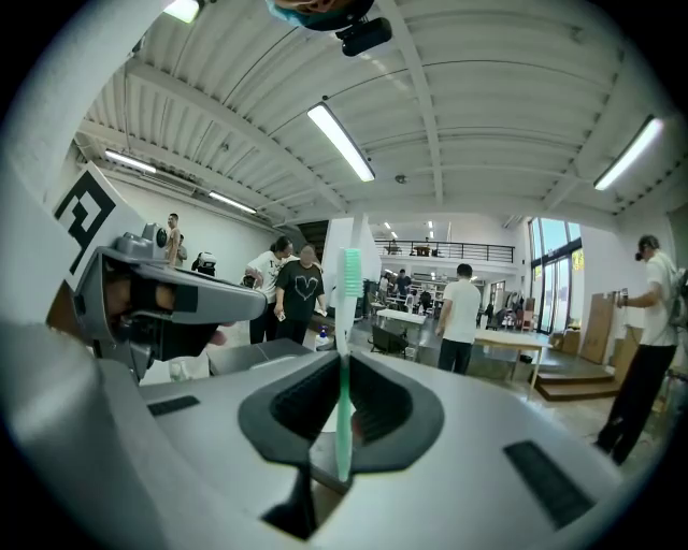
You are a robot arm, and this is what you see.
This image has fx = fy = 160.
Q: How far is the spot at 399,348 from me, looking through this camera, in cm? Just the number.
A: 175.6
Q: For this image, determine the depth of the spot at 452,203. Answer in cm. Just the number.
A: 213.0
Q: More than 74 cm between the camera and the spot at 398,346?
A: yes
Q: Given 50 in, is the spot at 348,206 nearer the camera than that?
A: no
